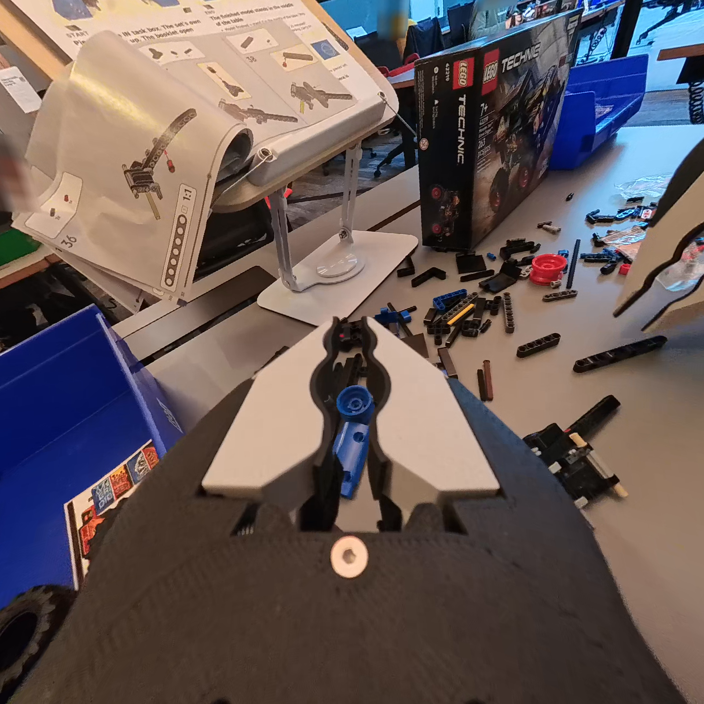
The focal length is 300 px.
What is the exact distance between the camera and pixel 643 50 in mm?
3370

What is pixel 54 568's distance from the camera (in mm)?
227

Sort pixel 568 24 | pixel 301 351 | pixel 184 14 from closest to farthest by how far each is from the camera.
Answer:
pixel 301 351 → pixel 184 14 → pixel 568 24

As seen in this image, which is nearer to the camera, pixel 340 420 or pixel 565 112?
pixel 340 420

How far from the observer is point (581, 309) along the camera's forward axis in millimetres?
282

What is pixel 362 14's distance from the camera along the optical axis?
492.9cm

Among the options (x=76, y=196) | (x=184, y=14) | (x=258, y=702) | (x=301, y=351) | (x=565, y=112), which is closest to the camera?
(x=258, y=702)

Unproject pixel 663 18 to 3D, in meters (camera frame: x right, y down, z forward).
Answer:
(3.775, -4.033, 3.576)

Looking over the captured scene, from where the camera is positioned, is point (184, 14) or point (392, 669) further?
point (184, 14)

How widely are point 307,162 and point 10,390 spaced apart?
37.3cm

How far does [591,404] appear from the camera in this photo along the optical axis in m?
0.218

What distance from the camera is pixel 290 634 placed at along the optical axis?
0.135ft

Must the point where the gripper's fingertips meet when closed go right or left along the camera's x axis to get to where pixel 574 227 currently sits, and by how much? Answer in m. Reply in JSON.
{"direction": "right", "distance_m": 0.284}

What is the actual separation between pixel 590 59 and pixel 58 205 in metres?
5.016

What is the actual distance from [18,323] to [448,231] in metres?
2.037

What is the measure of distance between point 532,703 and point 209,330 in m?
0.449

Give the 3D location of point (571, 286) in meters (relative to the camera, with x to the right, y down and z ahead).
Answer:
(0.225, -0.067, 0.303)

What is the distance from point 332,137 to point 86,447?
41.2 cm

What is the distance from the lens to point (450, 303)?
12.80 inches

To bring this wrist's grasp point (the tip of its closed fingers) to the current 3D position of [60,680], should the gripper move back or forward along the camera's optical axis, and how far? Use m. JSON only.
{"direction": "back", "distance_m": 0.111}

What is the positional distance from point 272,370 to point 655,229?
276mm

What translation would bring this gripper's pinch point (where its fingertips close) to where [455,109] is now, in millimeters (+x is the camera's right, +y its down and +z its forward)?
(104, -229, 146)

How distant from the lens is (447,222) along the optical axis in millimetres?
379

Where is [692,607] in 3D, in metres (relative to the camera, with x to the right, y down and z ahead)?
(0.161, 0.121, 0.140)

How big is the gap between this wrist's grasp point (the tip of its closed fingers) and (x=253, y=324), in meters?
0.284

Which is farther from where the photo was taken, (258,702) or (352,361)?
(352,361)

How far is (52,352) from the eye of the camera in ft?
1.002
